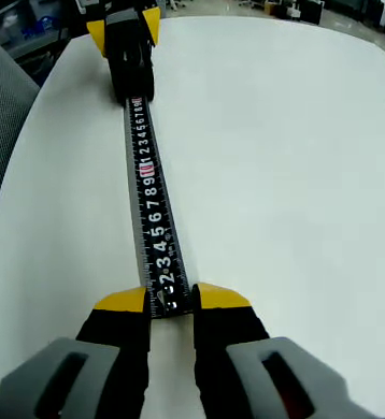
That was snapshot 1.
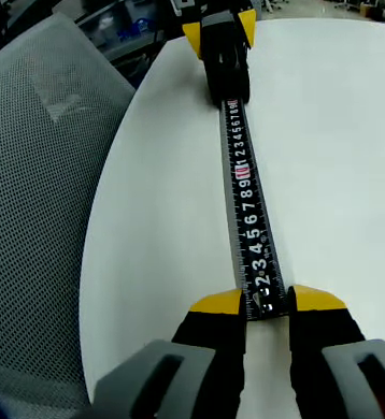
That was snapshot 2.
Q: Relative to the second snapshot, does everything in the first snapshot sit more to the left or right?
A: Left
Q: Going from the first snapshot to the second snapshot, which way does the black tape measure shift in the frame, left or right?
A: Right
